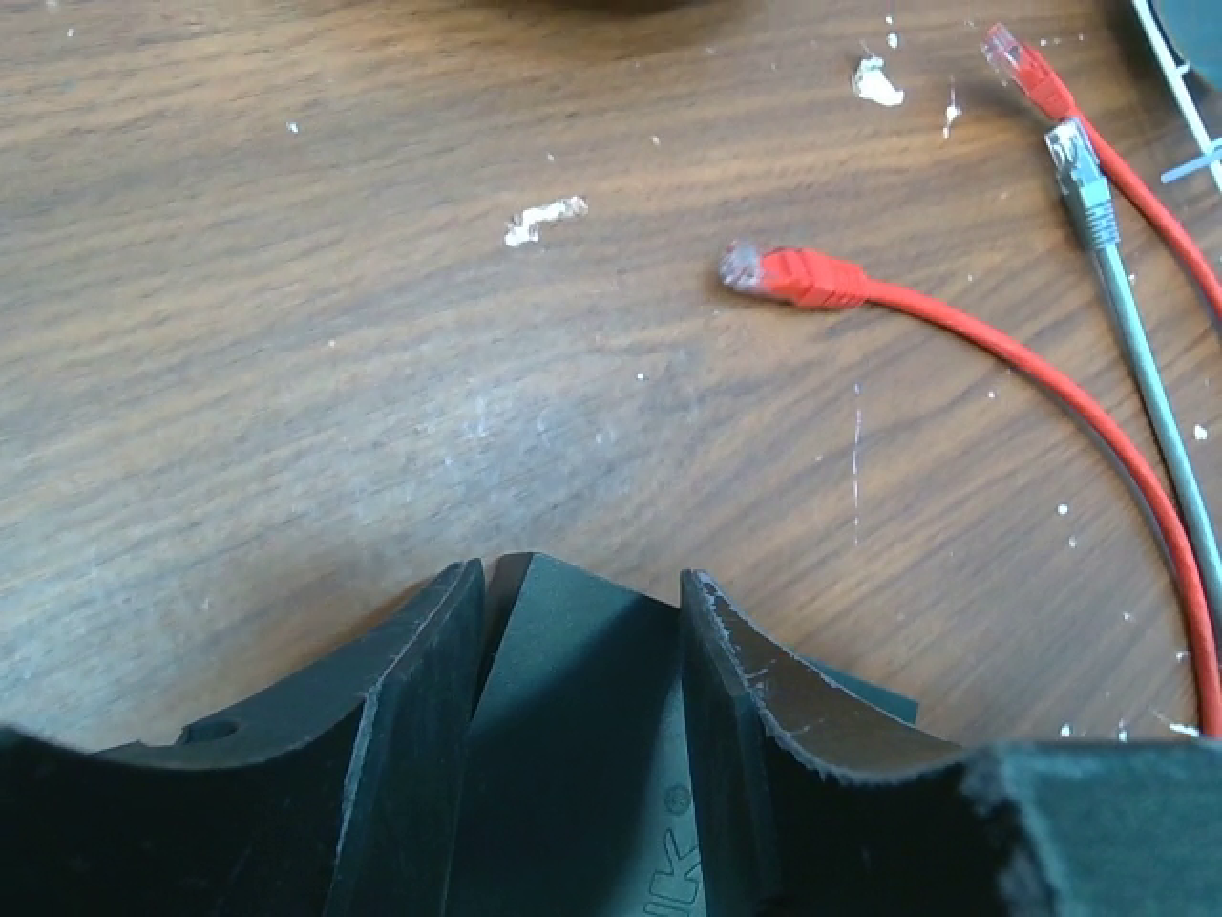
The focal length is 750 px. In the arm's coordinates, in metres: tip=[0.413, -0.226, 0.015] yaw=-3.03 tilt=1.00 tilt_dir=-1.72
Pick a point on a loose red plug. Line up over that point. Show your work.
Loose red plug: pixel (783, 274)
Spot straight below the gripper: (582, 587)
Offset right in the picture ≈ 0.050 m
Offset up in the picture ≈ 0.073 m
Picture right, in the arm's axes = (cos(yaw), sin(yaw)) = (cos(-3.03), sin(-3.03)) = (-0.994, -0.111)
Picture up, in the arm's axes = (-sin(yaw), cos(yaw)) = (0.111, -0.994)
Move = offset right × picture right + offset up × picture up = 0.050 × (-0.994, -0.111) + 0.073 × (0.111, -0.994) = (-0.042, -0.078) m
New position = tip + move = (0.413, -0.226) + (-0.042, -0.078) = (0.371, -0.304) m
Length of the move = √((-0.042)² + (-0.078)²) = 0.089 m
Lined up to begin with (within 0.02 m)? 0.089 ≥ 0.02, so no
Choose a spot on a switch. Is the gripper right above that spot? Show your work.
Switch: pixel (573, 736)
Spot straight below the gripper: (582, 587)
Offset right in the picture ≈ -0.006 m
Offset up in the picture ≈ -0.026 m
Picture right, in the arm's axes = (cos(yaw), sin(yaw)) = (cos(-3.03), sin(-3.03)) = (-0.994, -0.111)
Picture up, in the arm's axes = (-sin(yaw), cos(yaw)) = (0.111, -0.994)
Move = offset right × picture right + offset up × picture up = -0.006 × (-0.994, -0.111) + (-0.026) × (0.111, -0.994) = (0.003, 0.027) m
New position = tip + move = (0.413, -0.226) + (0.003, 0.027) = (0.416, -0.199) m
Length of the move = √(0.003² + 0.027²) = 0.027 m
Lined up (within 0.02 m)? 0.027 ≥ 0.02, so no
